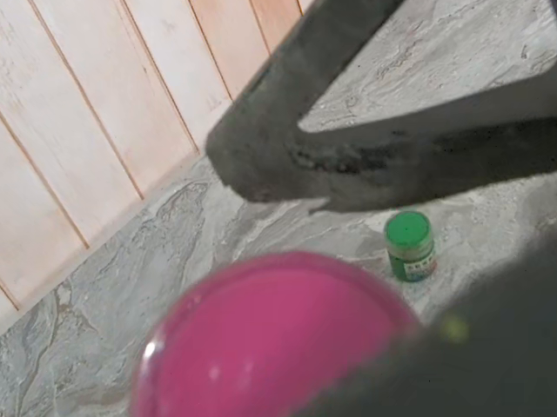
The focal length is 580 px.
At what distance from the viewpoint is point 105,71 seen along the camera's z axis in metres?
0.522

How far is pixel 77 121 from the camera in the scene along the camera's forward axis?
0.521 m

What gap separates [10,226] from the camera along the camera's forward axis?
0.514 m

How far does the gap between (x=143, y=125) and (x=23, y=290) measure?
6.74 inches

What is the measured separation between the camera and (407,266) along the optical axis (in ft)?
1.345

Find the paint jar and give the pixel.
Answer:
[257,367]

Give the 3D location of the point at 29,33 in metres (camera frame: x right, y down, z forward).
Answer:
(-0.204, -0.136, 0.468)

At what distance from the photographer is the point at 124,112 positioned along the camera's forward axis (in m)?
0.548

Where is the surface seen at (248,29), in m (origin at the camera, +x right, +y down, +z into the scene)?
(-0.033, -0.183, 0.611)

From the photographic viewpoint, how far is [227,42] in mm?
599

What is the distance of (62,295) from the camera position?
1.681 ft

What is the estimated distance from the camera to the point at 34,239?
533 millimetres
